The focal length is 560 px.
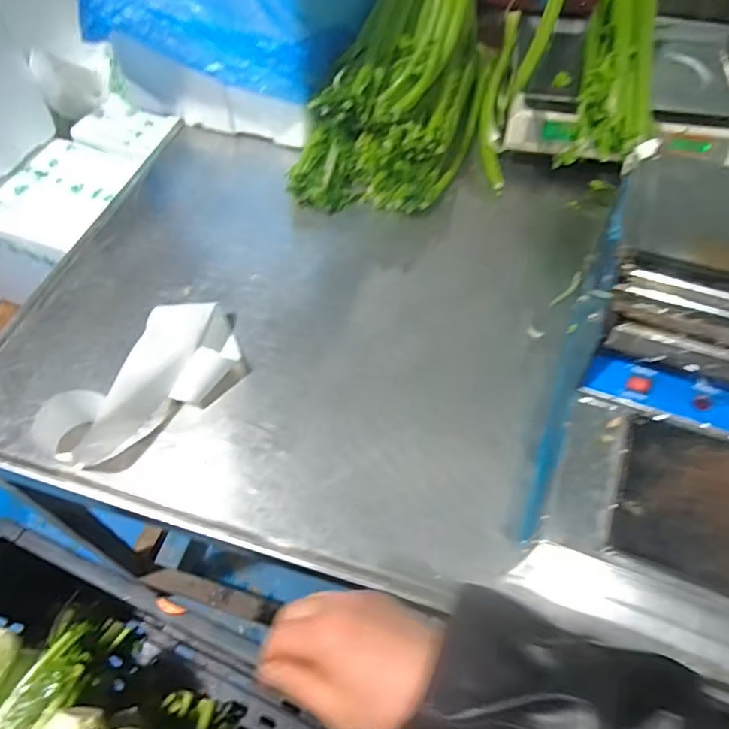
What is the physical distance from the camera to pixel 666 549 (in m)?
0.45

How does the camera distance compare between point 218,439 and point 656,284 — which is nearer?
point 656,284

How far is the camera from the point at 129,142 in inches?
54.01

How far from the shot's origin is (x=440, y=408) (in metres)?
0.64

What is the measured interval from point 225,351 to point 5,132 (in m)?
1.11

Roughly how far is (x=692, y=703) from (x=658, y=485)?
0.719ft

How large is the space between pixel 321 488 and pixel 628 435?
0.966ft

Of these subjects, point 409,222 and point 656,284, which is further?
point 409,222

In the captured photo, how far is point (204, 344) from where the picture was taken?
0.65m

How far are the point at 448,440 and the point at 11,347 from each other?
53.7cm

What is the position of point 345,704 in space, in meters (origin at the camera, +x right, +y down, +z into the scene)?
(-0.011, 0.190, 0.320)

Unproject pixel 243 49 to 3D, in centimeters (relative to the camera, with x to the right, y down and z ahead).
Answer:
(-16.2, -42.1, 73.0)

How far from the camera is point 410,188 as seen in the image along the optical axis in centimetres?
78.6

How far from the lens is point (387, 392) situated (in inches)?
25.44

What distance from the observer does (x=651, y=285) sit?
1.680 ft

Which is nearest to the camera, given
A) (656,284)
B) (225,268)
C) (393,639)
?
(393,639)

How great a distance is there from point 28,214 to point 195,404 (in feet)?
3.07

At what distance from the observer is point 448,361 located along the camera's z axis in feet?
2.19

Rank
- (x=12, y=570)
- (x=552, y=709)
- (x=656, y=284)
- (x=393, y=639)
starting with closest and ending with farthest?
1. (x=552, y=709)
2. (x=393, y=639)
3. (x=656, y=284)
4. (x=12, y=570)

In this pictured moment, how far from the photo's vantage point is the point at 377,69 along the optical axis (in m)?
0.82

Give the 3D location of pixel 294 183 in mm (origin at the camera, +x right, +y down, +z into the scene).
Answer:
(-100, -256, 781)

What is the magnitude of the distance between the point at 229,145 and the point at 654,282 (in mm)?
676

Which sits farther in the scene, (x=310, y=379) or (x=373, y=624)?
(x=310, y=379)
